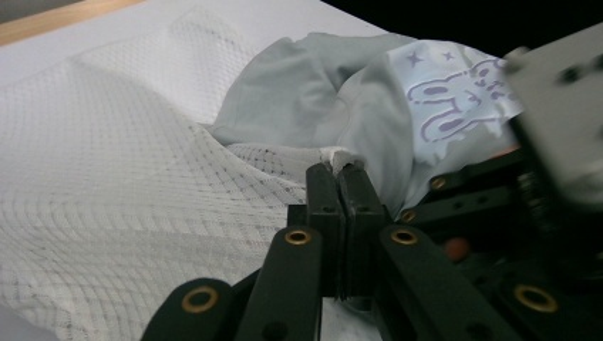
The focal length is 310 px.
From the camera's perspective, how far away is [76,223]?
0.187 metres

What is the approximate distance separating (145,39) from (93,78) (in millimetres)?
72

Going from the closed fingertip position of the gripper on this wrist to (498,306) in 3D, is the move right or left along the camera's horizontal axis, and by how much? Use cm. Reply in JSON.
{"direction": "right", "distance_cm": 2.7}

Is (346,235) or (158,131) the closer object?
(346,235)

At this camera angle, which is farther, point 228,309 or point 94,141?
point 94,141

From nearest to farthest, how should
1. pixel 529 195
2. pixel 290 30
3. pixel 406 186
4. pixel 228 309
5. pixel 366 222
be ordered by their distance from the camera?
pixel 228 309 < pixel 366 222 < pixel 529 195 < pixel 406 186 < pixel 290 30

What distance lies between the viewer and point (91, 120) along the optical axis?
0.784 feet

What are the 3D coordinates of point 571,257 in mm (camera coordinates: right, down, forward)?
(73, 24, 83)

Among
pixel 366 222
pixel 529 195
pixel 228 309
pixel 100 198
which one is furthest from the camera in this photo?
pixel 100 198

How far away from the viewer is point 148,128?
0.239m

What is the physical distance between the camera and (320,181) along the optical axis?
0.320 ft

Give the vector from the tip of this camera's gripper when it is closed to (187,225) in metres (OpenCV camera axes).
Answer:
(-0.081, 0.027, 0.080)

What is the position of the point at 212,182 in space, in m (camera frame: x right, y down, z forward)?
(-0.060, 0.008, 0.209)

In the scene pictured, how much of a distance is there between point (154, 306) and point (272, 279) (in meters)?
0.138

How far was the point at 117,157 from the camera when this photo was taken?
22.0 centimetres

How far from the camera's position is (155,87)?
0.267m

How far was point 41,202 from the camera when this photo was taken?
0.194 m

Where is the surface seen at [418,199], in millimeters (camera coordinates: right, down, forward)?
(57, 14, 150)

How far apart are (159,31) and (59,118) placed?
0.139 m

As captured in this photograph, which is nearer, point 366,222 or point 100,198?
point 366,222

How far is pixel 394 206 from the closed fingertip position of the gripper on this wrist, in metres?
0.062

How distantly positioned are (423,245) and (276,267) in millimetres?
33

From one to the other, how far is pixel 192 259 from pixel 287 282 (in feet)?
0.461

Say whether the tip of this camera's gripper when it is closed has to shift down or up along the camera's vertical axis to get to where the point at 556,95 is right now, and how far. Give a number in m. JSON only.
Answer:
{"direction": "up", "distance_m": 0.026}

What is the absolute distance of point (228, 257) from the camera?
7.16 inches

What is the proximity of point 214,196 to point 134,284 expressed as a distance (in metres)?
0.067

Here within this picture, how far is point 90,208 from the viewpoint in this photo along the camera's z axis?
7.65 inches
